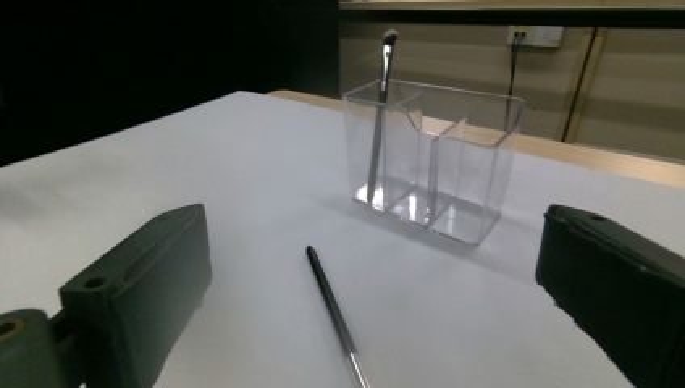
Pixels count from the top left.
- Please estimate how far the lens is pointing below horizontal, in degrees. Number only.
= 32
